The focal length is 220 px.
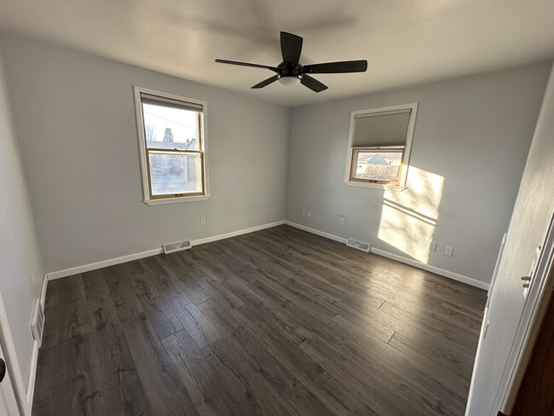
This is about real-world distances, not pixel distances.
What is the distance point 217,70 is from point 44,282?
3.09 metres

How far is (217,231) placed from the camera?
400cm

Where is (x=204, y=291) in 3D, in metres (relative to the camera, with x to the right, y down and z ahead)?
(-0.81, 0.92, 2.47)

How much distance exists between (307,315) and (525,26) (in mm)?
2922

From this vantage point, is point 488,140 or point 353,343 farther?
point 488,140

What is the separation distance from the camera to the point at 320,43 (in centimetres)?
207

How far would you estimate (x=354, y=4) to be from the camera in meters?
1.56

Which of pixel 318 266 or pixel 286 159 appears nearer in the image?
pixel 318 266

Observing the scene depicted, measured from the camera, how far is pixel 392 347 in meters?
1.81

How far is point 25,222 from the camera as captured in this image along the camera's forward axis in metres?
2.03

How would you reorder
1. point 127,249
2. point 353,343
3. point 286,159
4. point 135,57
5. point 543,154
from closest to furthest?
point 543,154 → point 353,343 → point 135,57 → point 127,249 → point 286,159

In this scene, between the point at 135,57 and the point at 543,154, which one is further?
the point at 135,57

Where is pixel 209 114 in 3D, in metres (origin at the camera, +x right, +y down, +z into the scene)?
(-1.06, -1.46, 3.49)

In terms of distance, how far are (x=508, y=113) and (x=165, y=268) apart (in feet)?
14.4

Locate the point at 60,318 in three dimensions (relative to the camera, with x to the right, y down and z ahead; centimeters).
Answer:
(-193, 98, 198)

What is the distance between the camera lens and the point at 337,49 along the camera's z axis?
2182 millimetres

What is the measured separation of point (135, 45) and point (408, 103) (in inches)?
133

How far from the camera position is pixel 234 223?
13.9 feet

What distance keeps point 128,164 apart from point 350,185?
336 cm

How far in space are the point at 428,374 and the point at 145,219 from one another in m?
3.48

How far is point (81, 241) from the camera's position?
2.69 metres

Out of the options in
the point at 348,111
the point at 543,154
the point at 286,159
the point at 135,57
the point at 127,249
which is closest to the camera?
the point at 543,154

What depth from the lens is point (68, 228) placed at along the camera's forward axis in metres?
2.58
